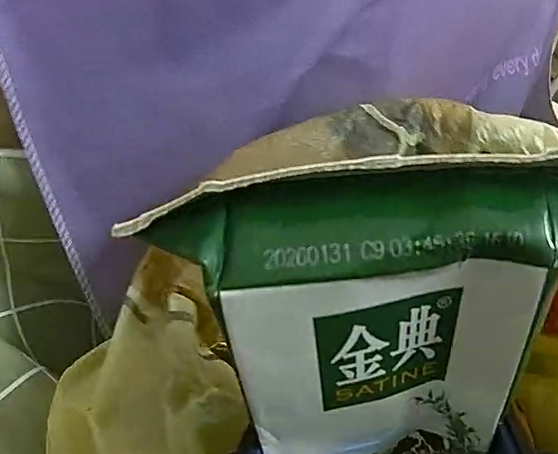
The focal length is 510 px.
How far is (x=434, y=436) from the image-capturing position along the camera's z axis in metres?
0.106

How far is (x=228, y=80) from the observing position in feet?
0.689

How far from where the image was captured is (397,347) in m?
0.091

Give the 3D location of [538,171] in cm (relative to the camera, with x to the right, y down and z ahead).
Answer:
(4.1, -1.0, 7.5)

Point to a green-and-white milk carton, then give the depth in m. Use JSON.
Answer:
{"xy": [377, 362], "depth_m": 0.093}

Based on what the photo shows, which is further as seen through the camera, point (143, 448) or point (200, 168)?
point (200, 168)

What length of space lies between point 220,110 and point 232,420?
13.0 cm

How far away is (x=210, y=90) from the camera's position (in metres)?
0.209

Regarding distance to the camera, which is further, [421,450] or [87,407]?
[87,407]

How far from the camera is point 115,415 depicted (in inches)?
6.02

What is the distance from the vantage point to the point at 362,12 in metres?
0.228

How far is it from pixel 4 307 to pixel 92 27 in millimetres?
134

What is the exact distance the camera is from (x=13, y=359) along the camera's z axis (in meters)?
0.189

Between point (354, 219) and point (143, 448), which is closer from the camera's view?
point (354, 219)

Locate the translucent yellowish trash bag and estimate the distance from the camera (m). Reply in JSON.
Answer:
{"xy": [120, 420], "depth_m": 0.151}

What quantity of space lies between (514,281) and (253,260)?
4.4 cm

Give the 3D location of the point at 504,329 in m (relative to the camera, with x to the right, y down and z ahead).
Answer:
(0.041, 0.018, 0.085)

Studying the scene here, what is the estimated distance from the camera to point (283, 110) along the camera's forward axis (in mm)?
226

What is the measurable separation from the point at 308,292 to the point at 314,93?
166mm
